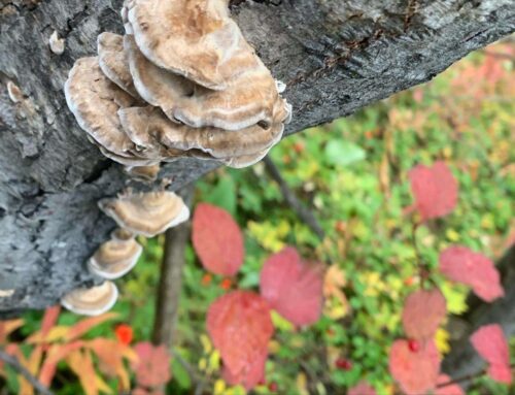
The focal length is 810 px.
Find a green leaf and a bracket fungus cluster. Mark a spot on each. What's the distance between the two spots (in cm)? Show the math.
Green leaf: at (343, 153), depth ≈ 97.3 cm
Bracket fungus cluster: at (125, 243), depth ≈ 47.7 cm
Difference in the image plane ≈ 19.9 cm
Depth difference = 97.3 − 47.7 = 49.6 cm
Total distance = √(difference in the image plane² + depth difference²) = √(19.9² + 49.6²) = 53.4 cm
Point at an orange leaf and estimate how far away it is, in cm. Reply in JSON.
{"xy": [88, 325], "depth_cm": 60.8}
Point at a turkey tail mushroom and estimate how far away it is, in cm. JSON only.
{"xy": [146, 211], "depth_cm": 43.4}
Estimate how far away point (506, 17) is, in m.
0.325
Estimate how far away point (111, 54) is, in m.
0.342
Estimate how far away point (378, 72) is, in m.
0.349
